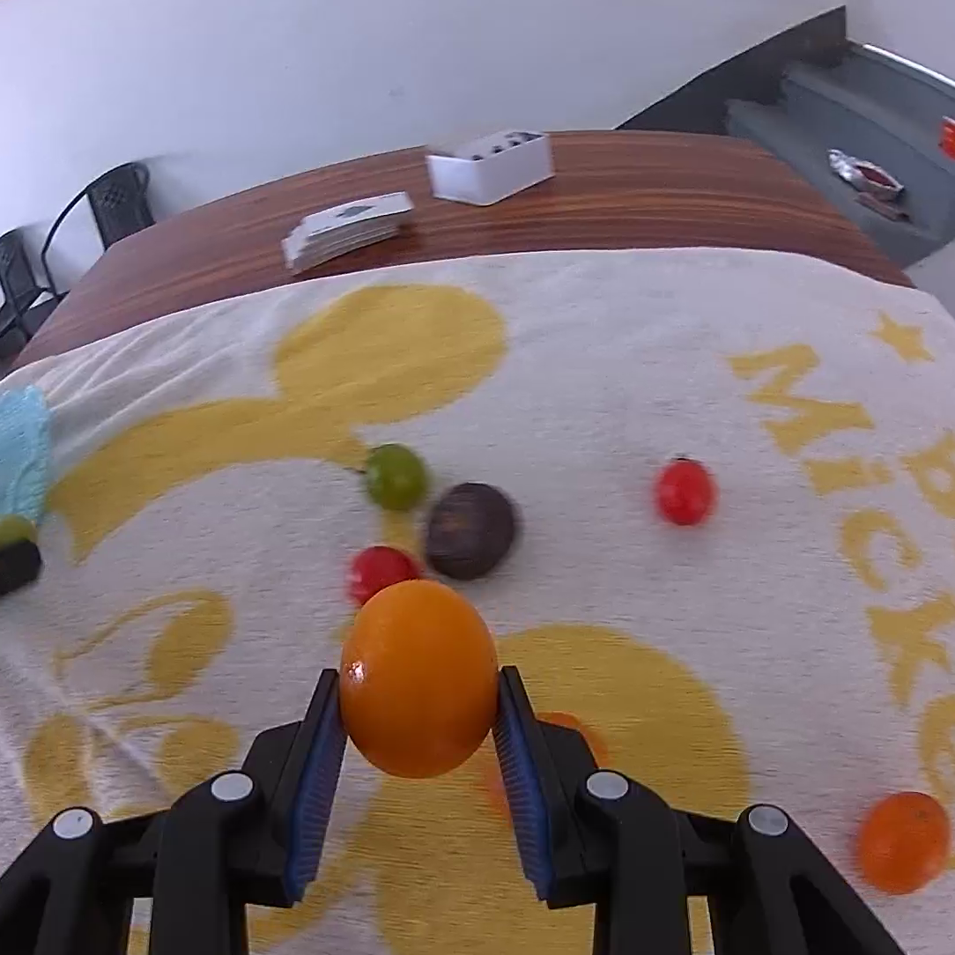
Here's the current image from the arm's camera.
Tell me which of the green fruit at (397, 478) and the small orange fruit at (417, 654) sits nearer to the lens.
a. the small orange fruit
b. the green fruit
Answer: a
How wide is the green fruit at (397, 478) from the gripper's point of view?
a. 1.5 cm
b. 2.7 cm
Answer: b
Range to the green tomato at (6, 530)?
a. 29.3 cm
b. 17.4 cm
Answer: b
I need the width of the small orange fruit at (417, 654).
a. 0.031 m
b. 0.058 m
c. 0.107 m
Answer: a
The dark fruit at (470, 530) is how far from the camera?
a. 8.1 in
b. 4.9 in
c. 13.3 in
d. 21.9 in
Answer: a
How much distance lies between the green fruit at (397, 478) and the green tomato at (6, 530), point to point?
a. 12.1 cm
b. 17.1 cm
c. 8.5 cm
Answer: b
